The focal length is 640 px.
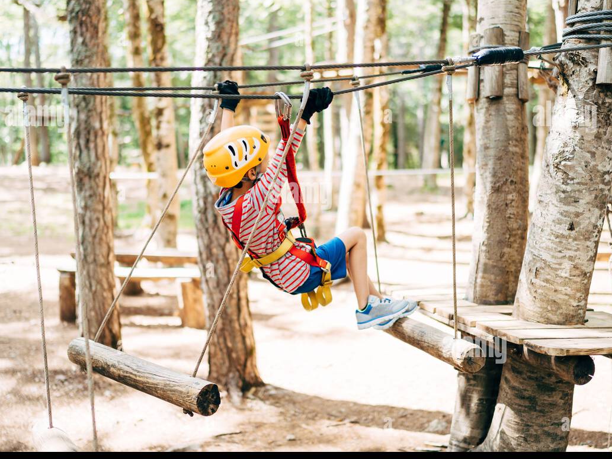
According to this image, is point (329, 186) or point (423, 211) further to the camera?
point (423, 211)

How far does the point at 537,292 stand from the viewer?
9.92 feet

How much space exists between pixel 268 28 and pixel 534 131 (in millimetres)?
13187

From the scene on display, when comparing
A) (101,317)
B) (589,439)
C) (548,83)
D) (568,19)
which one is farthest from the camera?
(101,317)

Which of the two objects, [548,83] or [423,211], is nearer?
[548,83]

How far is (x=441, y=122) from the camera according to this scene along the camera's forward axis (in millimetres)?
29410

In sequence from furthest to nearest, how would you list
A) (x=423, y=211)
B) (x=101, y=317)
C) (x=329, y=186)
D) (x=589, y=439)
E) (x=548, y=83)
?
(x=423, y=211) → (x=329, y=186) → (x=101, y=317) → (x=589, y=439) → (x=548, y=83)

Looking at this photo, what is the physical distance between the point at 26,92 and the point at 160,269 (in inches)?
162

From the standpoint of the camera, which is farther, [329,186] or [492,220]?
[329,186]

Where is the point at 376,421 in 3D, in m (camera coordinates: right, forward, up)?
(0.52, 4.75, -1.42)

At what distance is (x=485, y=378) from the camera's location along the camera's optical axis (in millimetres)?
3731

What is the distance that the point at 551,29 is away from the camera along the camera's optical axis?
38.0 ft

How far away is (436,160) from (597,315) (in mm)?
16092

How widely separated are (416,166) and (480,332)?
89.7 ft

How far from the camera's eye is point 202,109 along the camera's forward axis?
4.82 meters

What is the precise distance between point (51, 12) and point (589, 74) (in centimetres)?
1066

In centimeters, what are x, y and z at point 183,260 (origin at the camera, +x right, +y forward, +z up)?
(-135, 703, -34)

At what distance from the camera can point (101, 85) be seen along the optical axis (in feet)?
18.1

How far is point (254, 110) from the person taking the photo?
1013cm

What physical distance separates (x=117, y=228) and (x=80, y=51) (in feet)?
22.8

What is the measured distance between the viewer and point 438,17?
21940mm

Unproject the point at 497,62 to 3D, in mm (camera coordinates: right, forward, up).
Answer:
(876, 2911, 762)

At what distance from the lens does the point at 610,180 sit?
2912 millimetres
